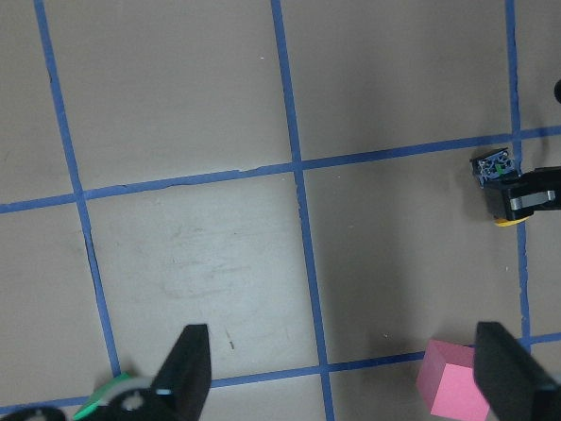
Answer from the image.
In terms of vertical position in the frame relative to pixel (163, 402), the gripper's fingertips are further up.
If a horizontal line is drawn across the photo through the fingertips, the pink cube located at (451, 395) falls below it.
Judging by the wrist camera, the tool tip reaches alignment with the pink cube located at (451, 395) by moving down.
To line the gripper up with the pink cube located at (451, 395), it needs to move 5 inches right.
